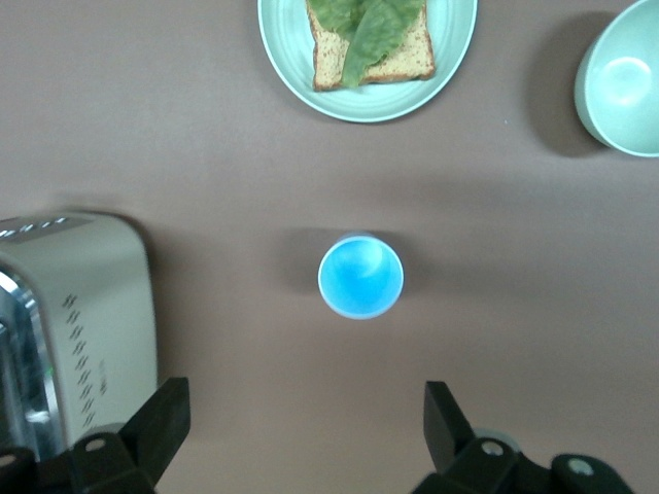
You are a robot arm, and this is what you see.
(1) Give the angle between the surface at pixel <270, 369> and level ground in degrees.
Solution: 0°
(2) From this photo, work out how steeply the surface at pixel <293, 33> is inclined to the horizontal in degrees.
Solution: 11°
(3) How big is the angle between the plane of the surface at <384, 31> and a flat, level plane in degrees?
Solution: 7°
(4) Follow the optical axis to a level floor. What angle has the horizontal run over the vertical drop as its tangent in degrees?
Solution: 13°
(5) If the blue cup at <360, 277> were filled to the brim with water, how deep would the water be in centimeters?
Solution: 7.5 cm
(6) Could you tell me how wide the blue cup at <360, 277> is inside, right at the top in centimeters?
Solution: 7.0 cm
